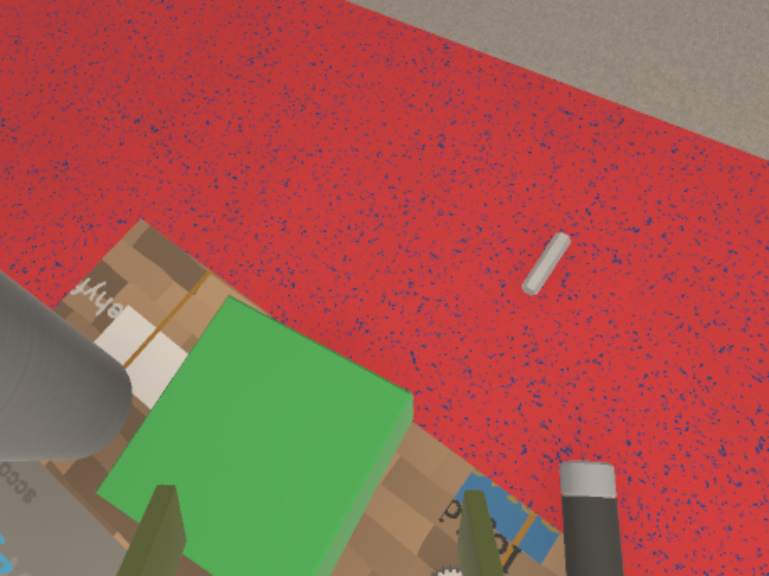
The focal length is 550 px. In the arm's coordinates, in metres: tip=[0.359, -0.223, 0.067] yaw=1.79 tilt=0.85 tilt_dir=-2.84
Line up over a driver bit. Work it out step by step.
Driver bit: pixel (546, 263)
Where the gripper would land if lowered vertically: (335, 513)
Error right in the image ≈ 0.079 m
Error up in the image ≈ 0.099 m
Image right, in the arm's axes = (cos(yaw), sin(yaw)) = (cos(1.79), sin(1.79)) = (-0.217, 0.976)
Image up, in the arm's axes = (-sin(yaw), cos(yaw)) = (-0.976, -0.217)
Move = error right × image right + error up × image up = 0.079 × (-0.217, 0.976) + 0.099 × (-0.976, -0.217) = (-0.114, 0.056) m
New position = tip + move = (0.359, -0.223) + (-0.114, 0.056) = (0.245, -0.167) m
Length of the move = √((-0.114)² + 0.056²) = 0.127 m
Already lined up (within 0.02 m)? 0.127 ≥ 0.02, so no
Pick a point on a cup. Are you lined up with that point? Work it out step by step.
Cup: pixel (10, 369)
Where the gripper would land if lowered vertically: (335, 513)
Error right in the image ≈ -0.088 m
Error up in the image ≈ 0.036 m
Image right, in the arm's axes = (cos(yaw), sin(yaw)) = (cos(1.79), sin(1.79)) = (-0.217, 0.976)
Image up, in the arm's axes = (-sin(yaw), cos(yaw)) = (-0.976, -0.217)
Move = error right × image right + error up × image up = -0.088 × (-0.217, 0.976) + 0.036 × (-0.976, -0.217) = (-0.016, -0.094) m
New position = tip + move = (0.359, -0.223) + (-0.016, -0.094) = (0.343, -0.317) m
Length of the move = √((-0.016)² + (-0.094)²) = 0.095 m
Lined up (within 0.02 m)? 0.095 ≥ 0.02, so no
